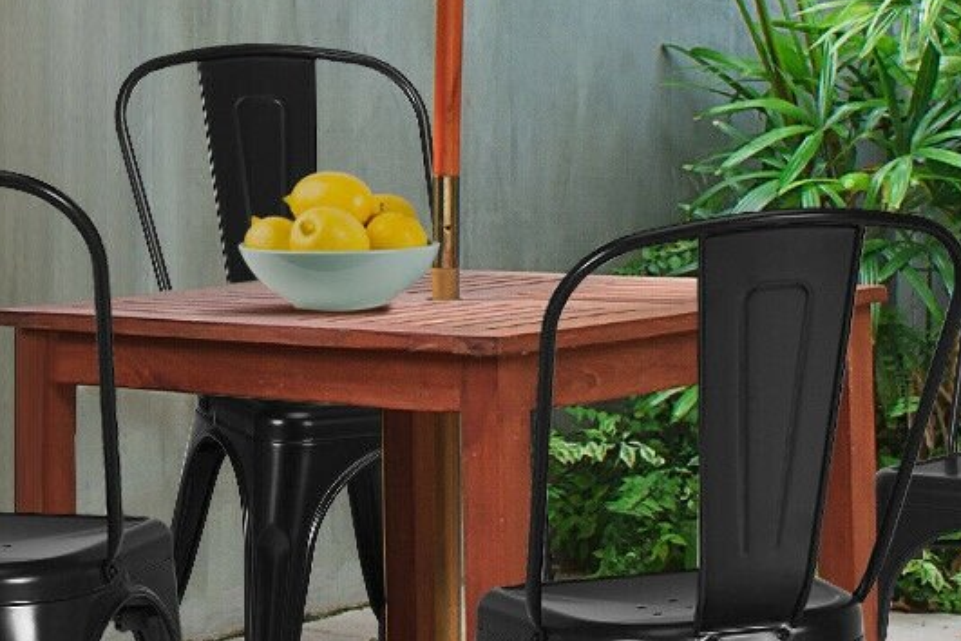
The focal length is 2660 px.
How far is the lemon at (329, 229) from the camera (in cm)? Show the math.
Endpoints: (288, 236), (368, 235)
True size ~ 10.4 cm
Size in the image = sqrt((368 - 288)**2 + (236 - 235)**2) = 80 px
Distance = focal length * true size / size in the image = 2660 * 10.4 / 80 = 345.8 cm
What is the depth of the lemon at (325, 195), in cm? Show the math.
Endpoints: (289, 192), (374, 202)
True size ~ 11.6 cm
Size in the image = sqrt((374 - 289)**2 + (202 - 192)**2) = 86 px
Distance = focal length * true size / size in the image = 2660 * 11.6 / 86 = 358.8 cm
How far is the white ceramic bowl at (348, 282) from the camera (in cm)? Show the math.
Endpoints: (243, 260), (433, 257)
True size ~ 24.8 cm
Size in the image = sqrt((433 - 243)**2 + (260 - 257)**2) = 190 px
Distance = focal length * true size / size in the image = 2660 * 24.8 / 190 = 347.2 cm
